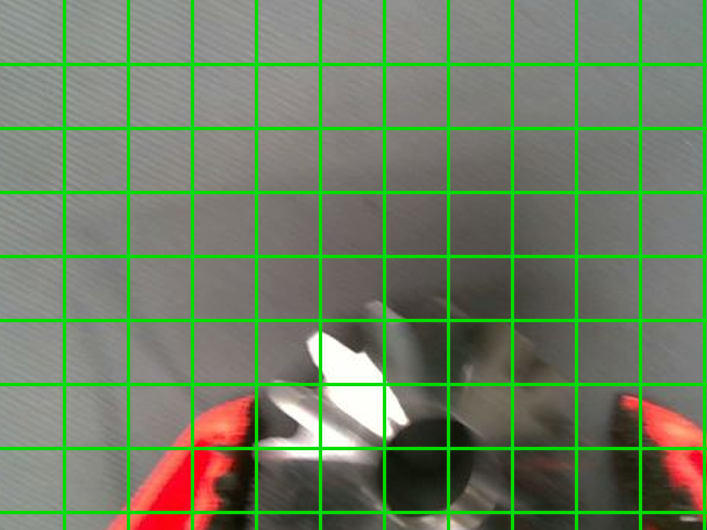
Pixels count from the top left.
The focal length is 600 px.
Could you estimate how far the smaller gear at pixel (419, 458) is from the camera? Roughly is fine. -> 79 mm.
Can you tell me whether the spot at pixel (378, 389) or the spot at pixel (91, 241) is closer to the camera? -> The spot at pixel (378, 389).
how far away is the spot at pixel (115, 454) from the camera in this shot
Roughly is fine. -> 107 mm.
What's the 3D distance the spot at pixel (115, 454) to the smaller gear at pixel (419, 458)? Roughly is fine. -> 58 mm.
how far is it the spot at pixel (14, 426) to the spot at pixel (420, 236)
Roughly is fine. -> 80 mm.
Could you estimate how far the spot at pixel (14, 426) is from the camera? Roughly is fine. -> 108 mm.
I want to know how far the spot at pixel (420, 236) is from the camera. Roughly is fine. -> 103 mm.
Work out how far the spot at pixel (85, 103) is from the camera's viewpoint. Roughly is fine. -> 106 mm.
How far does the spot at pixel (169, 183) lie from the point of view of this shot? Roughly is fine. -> 105 mm.
